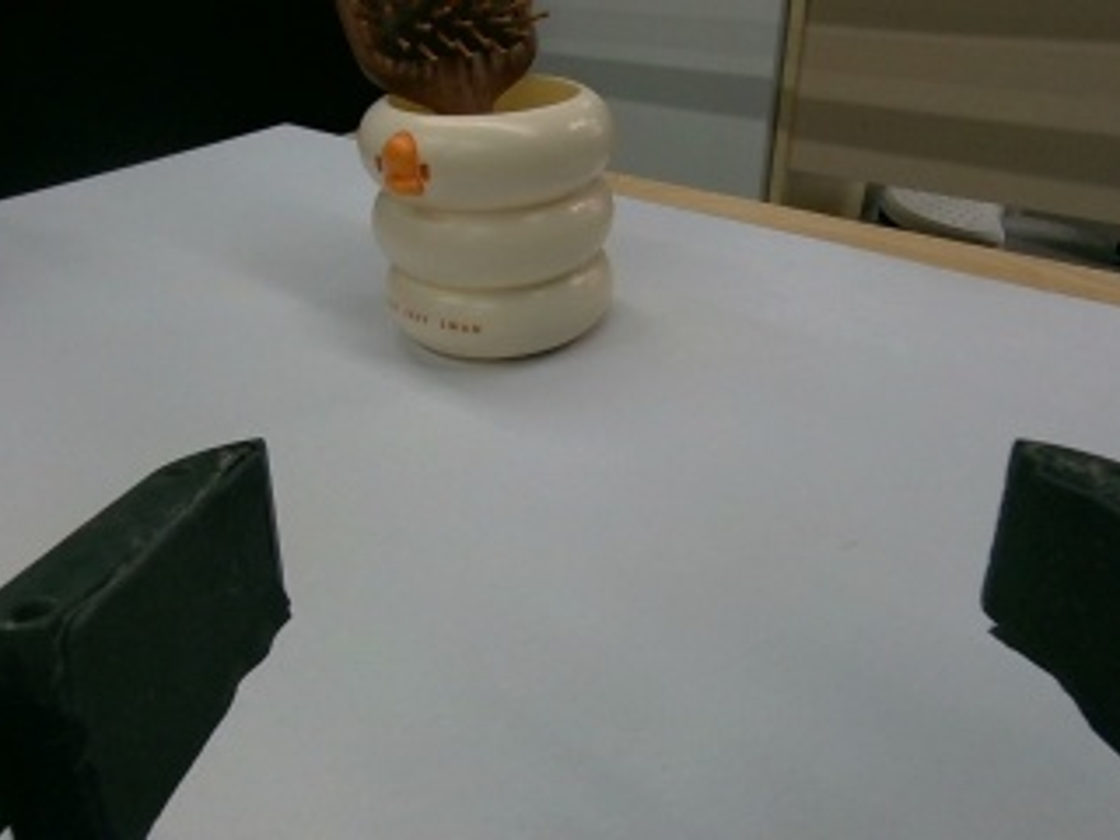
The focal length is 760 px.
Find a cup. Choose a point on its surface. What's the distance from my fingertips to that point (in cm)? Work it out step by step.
Where the fingertips would meet: at (622, 463), depth ≈ 11.2 cm
Cup: at (491, 218), depth ≈ 28.9 cm
Ahead = object depth − fingertip depth = 28.9 − 11.2 = 17.7 cm
Right of the fingertips ≈ -3.6 cm
Down from the fingertips ≈ -8.3 cm
Total distance = √(ahead² + right² + down²) = √(17.7² + (-3.6)² + (-8.3)²) = 19.9 cm
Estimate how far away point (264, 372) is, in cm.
32.3
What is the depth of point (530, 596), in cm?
21.7
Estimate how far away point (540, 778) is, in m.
0.17
